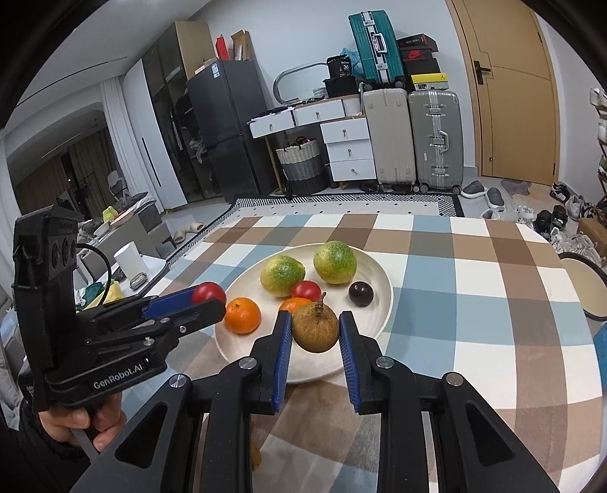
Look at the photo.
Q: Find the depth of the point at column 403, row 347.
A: That's 20.9 cm.
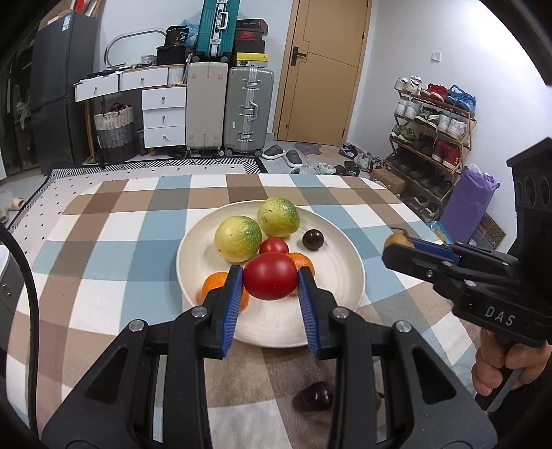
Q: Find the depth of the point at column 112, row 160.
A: That's 152.0 cm.
